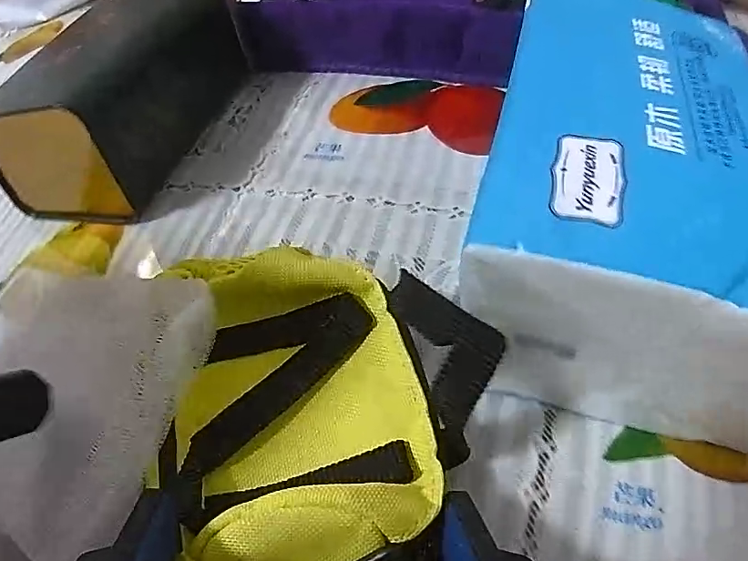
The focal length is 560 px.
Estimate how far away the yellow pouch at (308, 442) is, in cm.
13.5
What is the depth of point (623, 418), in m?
0.129
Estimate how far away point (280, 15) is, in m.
0.235
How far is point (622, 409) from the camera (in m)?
0.126
